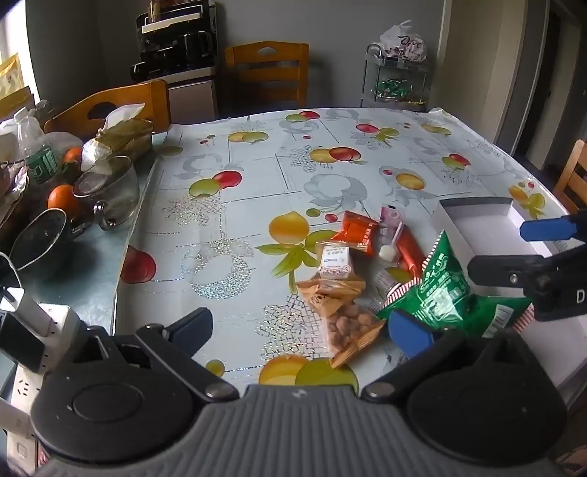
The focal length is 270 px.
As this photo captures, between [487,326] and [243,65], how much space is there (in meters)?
1.52

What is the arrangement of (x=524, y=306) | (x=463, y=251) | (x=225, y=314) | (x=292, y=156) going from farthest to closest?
(x=292, y=156), (x=463, y=251), (x=225, y=314), (x=524, y=306)

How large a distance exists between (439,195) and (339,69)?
130.8 cm

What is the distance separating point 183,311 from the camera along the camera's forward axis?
0.27 m

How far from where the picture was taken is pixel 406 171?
47.6 centimetres

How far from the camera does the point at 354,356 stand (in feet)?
0.80

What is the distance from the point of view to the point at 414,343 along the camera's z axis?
10.7cm

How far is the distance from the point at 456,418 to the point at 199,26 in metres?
1.49

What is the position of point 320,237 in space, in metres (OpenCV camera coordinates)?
(0.029, -0.010, 0.352)

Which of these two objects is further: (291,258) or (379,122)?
(379,122)

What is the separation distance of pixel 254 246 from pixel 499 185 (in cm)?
52.7

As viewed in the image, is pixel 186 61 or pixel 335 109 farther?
pixel 186 61

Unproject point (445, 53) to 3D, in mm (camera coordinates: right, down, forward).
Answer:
(1093, -1415, 1414)

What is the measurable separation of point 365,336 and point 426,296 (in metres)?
0.07

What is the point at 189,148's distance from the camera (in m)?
0.53

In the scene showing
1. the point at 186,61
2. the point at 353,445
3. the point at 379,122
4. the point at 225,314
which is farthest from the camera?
the point at 186,61

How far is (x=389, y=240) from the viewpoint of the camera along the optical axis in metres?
0.33

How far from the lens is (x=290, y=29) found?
44.24 inches

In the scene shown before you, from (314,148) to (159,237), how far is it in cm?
34.0

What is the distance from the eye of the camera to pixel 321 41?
3.940 feet

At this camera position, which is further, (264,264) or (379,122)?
(379,122)

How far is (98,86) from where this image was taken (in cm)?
95.0

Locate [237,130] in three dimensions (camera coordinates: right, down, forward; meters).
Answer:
(-0.140, -0.268, 0.587)
